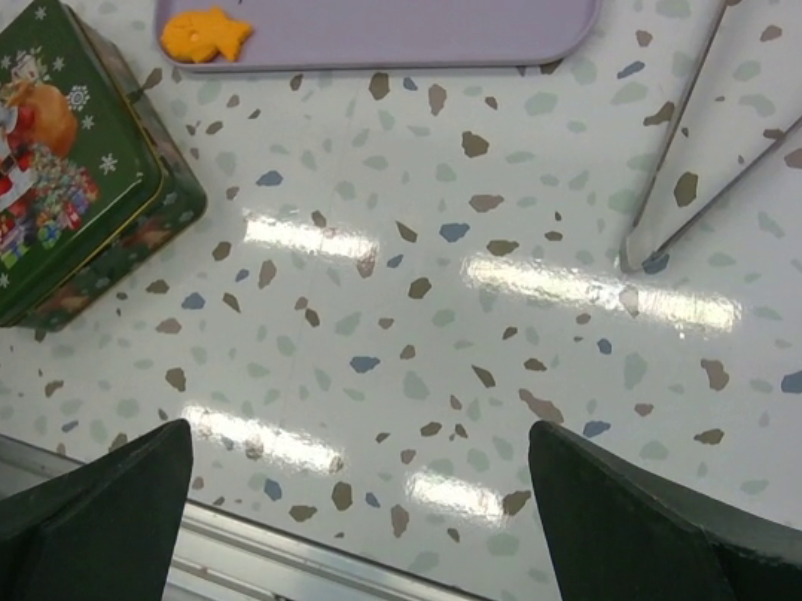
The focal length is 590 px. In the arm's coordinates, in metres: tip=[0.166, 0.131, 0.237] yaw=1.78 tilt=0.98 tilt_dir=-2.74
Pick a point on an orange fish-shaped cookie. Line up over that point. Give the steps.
Orange fish-shaped cookie: at (207, 33)
Spot straight below the gripper: (461, 421)
Gap right in the picture ≈ -0.168 m
Gap up in the picture ≈ 0.268 m
Picture right, in the arm's axes = (cos(yaw), sin(yaw)) = (cos(1.78), sin(1.78)) = (-0.208, 0.978)
Picture up, in the arm's axes = (-sin(yaw), cos(yaw)) = (-0.978, -0.208)
Move = gap right × picture right + gap up × picture up = -0.168 × (-0.208, 0.978) + 0.268 × (-0.978, -0.208) = (-0.227, -0.220) m
New position = tip + move = (0.166, 0.131) + (-0.227, -0.220) = (-0.061, -0.089) m
Distance to move = √((-0.227)² + (-0.220)²) = 0.316 m
Lined up to begin with (within 0.02 m)? 0.316 ≥ 0.02, so no
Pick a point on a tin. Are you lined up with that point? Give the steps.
Tin: at (42, 165)
Spot straight below the gripper: (461, 421)
Gap right in the picture ≈ -0.259 m
Gap up in the picture ≈ 0.164 m
Picture right, in the arm's axes = (cos(yaw), sin(yaw)) = (cos(1.78), sin(1.78)) = (-0.208, 0.978)
Picture up, in the arm's axes = (-sin(yaw), cos(yaw)) = (-0.978, -0.208)
Move = gap right × picture right + gap up × picture up = -0.259 × (-0.208, 0.978) + 0.164 × (-0.978, -0.208) = (-0.107, -0.287) m
New position = tip + move = (0.166, 0.131) + (-0.107, -0.287) = (0.059, -0.156) m
Distance to move = √((-0.107)² + (-0.287)²) = 0.306 m
Lined up (within 0.02 m)? 0.306 ≥ 0.02, so no
